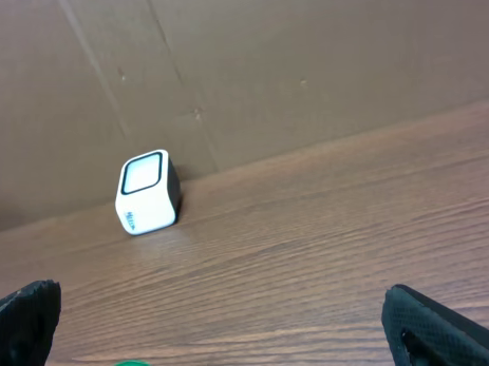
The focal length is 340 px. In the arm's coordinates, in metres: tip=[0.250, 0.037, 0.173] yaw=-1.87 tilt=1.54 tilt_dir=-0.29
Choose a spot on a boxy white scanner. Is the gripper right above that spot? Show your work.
Boxy white scanner: pixel (150, 191)
Going straight down, the gripper lands: below the picture
Gap right in the picture ≈ -0.165 m
Gap up in the picture ≈ 0.391 m
Picture right, in the arm's axes = (cos(yaw), sin(yaw)) = (cos(-1.87), sin(-1.87)) = (-0.295, -0.956)
Picture up, in the arm's axes = (-sin(yaw), cos(yaw)) = (0.956, -0.295)
Move = gap right × picture right + gap up × picture up = -0.165 × (-0.295, -0.956) + 0.391 × (0.956, -0.295) = (0.422, 0.042) m
New position = tip + move = (0.250, 0.037) + (0.422, 0.042) = (0.672, 0.079) m
Length of the move = √(0.422² + 0.042²) = 0.424 m
Lined up (within 0.02 m)? 0.424 ≥ 0.02, so no
